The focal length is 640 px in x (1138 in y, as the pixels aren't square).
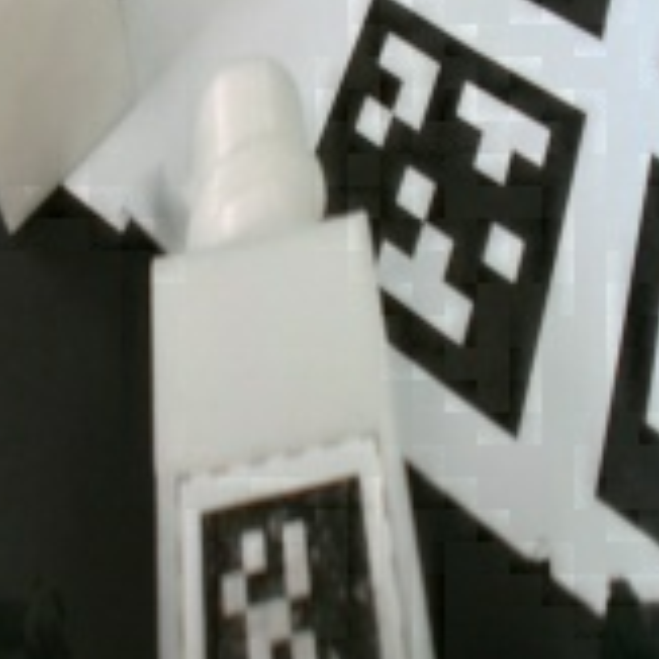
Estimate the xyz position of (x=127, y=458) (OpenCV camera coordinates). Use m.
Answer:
(-0.035, 0.013, 0.109)

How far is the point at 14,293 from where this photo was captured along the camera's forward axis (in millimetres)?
118

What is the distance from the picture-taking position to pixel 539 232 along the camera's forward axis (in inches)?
4.99

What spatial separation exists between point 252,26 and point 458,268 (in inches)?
2.19

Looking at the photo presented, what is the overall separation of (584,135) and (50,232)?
0.108 m

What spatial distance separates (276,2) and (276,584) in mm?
92

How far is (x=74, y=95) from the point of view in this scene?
0.120 m

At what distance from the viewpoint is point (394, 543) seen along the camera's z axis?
75 millimetres

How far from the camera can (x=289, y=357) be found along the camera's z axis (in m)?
0.082

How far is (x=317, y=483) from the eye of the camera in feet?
0.253

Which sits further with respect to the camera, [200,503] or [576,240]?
[576,240]

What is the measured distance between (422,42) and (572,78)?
0.104ft

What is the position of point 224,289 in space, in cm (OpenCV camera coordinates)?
(-1.4, -0.3, 8.5)

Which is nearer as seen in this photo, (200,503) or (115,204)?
(200,503)

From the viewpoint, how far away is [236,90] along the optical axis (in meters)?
0.104

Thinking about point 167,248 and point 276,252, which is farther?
point 167,248

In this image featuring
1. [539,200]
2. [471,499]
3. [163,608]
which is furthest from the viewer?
[539,200]

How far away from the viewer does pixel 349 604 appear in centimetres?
7.3

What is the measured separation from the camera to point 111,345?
116 mm

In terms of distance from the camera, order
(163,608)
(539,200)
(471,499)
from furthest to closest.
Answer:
(539,200), (471,499), (163,608)

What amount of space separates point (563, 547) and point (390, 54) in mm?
68

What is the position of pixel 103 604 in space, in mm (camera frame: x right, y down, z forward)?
(-36, 25, 101)

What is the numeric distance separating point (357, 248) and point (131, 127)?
65mm
